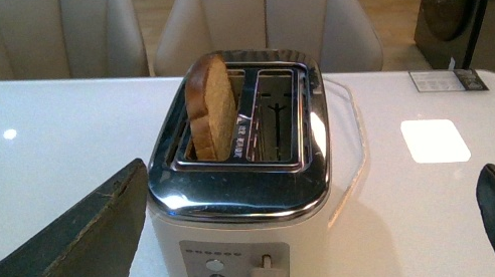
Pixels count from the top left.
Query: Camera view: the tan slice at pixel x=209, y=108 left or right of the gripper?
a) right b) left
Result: b
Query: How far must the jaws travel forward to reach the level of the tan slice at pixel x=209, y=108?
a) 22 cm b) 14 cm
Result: a
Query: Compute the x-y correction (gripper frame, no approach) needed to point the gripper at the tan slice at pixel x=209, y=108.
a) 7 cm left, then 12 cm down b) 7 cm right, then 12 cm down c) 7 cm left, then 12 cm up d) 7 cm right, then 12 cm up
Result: a
